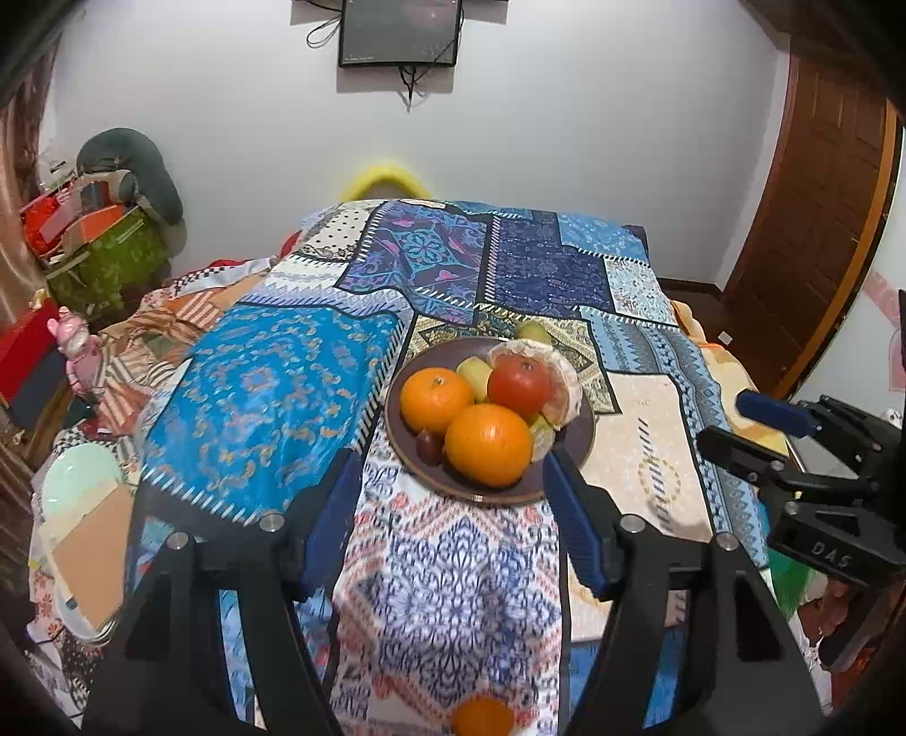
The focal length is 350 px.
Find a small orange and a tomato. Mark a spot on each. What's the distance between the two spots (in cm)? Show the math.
Small orange: pixel (435, 394), depth ≈ 27.7 cm
Tomato: pixel (520, 381), depth ≈ 25.7 cm
Difference in the image plane ≈ 6.5 cm
Depth difference = 27.7 − 25.7 = 2.0 cm
Straight-line distance = √(difference in the image plane² + depth difference²) = √(6.5² + 2.0²) = 6.8 cm
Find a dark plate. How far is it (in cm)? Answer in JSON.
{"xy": [577, 435], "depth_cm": 30.1}
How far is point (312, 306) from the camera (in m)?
0.38
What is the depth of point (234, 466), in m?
0.23
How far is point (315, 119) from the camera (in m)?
0.94
